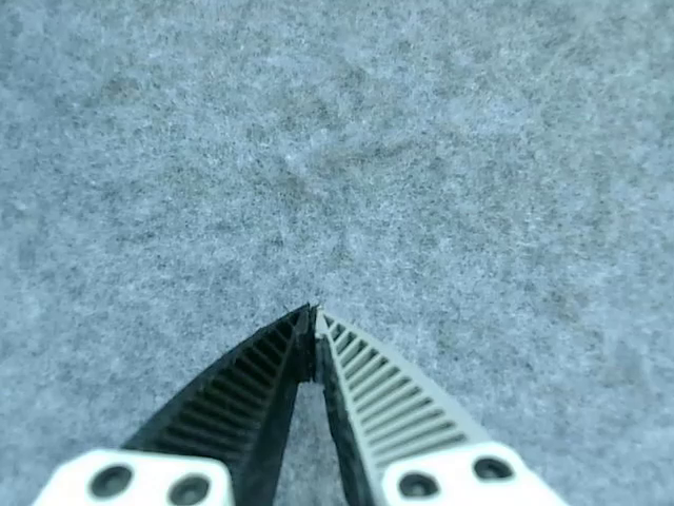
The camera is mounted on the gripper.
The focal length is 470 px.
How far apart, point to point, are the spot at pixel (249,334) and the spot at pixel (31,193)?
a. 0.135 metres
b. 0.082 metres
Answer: b
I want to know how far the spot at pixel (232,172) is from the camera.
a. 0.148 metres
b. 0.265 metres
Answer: a
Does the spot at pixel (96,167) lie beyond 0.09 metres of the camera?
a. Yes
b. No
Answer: a
